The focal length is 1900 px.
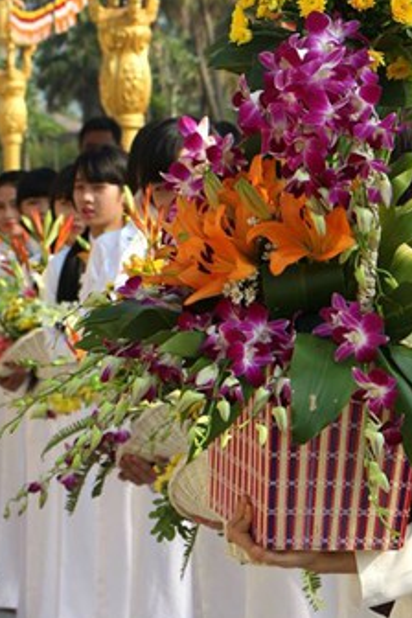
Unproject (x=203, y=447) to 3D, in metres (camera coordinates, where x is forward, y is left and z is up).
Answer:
(2.94, 0.00, -0.22)

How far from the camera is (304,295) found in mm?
2888

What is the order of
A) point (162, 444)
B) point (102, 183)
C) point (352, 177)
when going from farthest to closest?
point (102, 183) → point (162, 444) → point (352, 177)

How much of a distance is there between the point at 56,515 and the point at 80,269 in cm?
98

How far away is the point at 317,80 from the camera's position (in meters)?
2.83

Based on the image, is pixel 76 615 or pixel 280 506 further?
pixel 76 615

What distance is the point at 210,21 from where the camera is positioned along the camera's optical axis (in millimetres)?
58610

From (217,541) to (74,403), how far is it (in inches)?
47.3

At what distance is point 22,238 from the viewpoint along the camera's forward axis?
26.7 feet

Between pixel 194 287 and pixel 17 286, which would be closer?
pixel 194 287

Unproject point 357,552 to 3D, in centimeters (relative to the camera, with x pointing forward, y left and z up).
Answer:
(297, -24, -38)

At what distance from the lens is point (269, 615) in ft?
15.1

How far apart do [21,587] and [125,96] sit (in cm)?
699

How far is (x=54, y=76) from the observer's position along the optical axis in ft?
214

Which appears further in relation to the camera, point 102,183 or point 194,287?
point 102,183

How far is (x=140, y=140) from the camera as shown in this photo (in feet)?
18.0

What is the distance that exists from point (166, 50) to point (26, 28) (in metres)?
36.4

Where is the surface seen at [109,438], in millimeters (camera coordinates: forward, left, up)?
(3758, 191, -256)

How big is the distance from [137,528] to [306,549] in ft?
9.58

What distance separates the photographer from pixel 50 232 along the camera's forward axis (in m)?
7.54

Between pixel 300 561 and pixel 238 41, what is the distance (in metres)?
0.88

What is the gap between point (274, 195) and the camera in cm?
293

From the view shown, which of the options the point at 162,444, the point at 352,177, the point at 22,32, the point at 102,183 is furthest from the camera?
the point at 22,32
